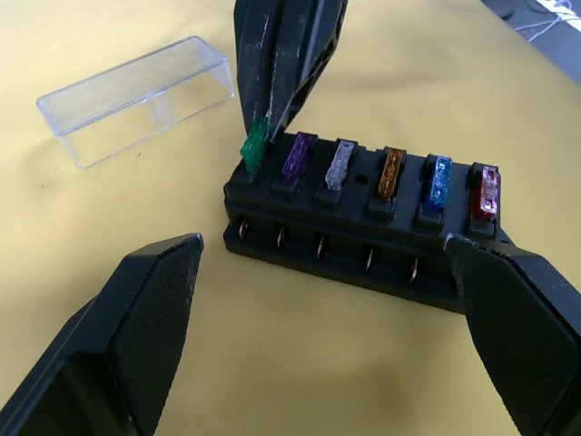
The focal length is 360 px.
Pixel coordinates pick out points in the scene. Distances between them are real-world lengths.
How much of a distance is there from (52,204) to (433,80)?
210mm

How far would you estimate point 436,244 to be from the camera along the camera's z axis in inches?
4.47

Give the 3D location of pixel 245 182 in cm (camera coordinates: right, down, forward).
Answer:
(-1.5, -1.1, 12.4)

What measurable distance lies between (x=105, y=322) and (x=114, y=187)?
118 mm

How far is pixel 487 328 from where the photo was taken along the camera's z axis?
81 mm

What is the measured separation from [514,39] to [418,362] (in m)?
0.23

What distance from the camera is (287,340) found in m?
0.12

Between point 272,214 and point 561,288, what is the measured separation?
0.08 meters

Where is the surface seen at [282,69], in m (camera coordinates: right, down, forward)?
(-0.002, -0.047, 0.116)

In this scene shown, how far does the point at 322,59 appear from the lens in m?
0.12

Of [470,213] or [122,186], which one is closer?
[470,213]

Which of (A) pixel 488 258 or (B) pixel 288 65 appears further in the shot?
(B) pixel 288 65

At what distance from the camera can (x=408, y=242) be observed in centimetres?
11.7

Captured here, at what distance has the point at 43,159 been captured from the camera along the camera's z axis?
0.569 feet

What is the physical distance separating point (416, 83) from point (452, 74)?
25 mm

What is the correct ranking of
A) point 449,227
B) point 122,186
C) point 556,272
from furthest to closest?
point 122,186
point 449,227
point 556,272

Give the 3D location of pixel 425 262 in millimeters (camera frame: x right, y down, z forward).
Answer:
(44, 15, 119)

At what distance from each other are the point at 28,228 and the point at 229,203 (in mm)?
89

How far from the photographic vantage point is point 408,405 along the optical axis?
0.11 meters

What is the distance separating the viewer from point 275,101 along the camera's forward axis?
0.12 meters

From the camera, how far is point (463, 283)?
0.09 metres

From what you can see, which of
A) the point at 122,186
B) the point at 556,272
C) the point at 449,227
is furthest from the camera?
the point at 122,186

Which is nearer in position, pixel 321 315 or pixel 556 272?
pixel 556 272
